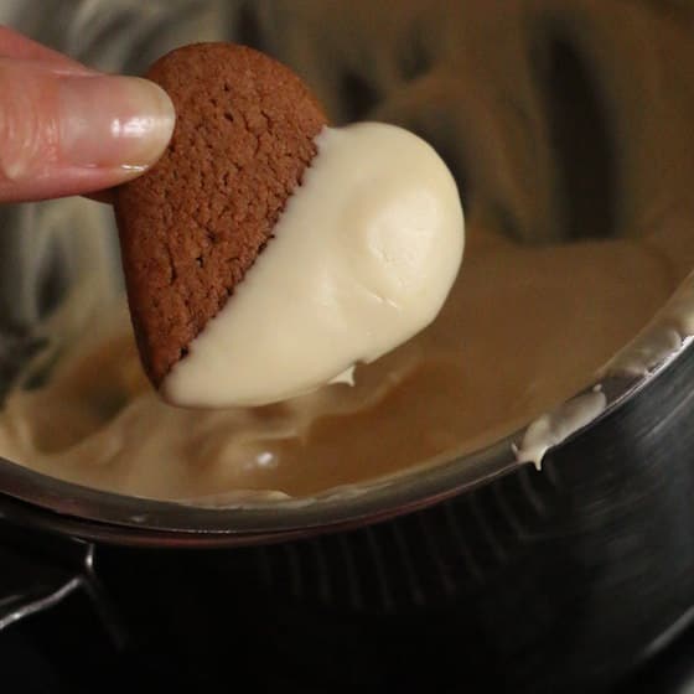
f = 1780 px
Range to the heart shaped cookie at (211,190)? 263 millimetres
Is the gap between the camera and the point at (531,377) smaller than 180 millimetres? no
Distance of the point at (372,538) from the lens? 252 millimetres
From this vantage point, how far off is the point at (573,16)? 349 millimetres
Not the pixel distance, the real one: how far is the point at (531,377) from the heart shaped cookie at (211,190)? 72 millimetres
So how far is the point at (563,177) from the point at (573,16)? 32 millimetres
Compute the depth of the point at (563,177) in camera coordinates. 354 millimetres
